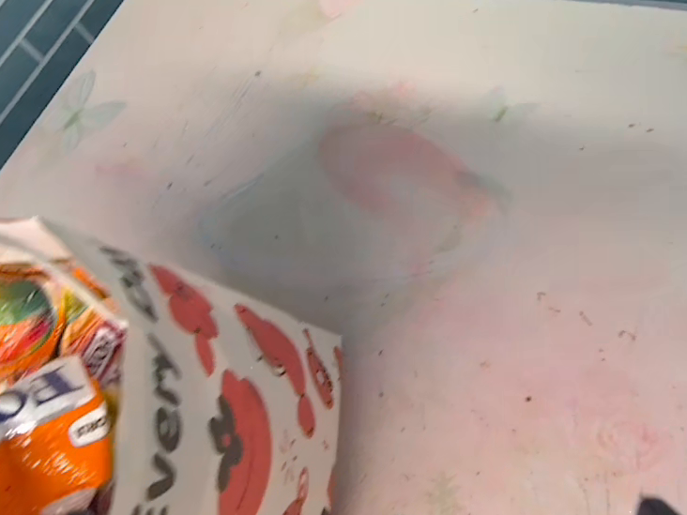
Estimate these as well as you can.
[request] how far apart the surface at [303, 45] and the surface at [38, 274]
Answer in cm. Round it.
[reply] 37
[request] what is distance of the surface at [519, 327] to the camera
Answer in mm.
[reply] 422
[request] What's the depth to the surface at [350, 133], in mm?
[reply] 543
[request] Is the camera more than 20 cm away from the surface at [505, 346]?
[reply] yes
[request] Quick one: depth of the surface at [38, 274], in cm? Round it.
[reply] 33
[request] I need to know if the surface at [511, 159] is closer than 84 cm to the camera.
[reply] yes
